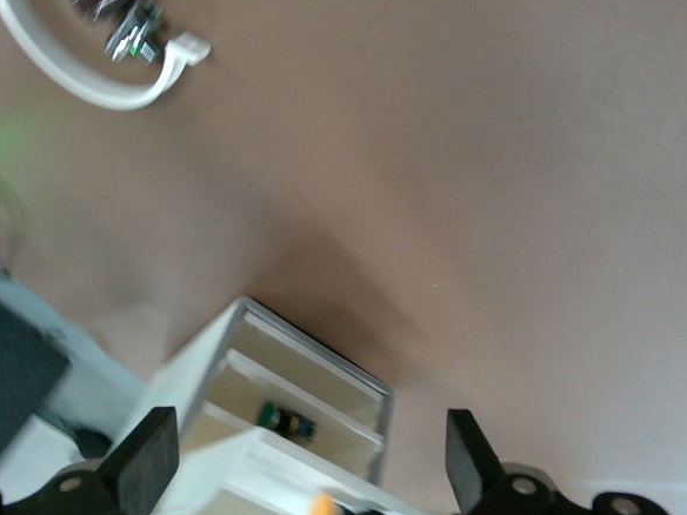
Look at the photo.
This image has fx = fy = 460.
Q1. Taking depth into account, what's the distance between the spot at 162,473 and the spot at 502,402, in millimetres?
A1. Somewhere around 595 mm.

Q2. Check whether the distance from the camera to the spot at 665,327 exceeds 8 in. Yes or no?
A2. yes

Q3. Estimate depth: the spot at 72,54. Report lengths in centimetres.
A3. Depth: 41.7 cm.

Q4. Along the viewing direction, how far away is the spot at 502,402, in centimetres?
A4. The spot at 502,402 sits about 64.1 cm away.

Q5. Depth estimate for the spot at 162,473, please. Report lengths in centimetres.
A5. 13.5 cm from the camera.

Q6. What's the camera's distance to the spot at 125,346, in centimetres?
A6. Around 82.1 cm.

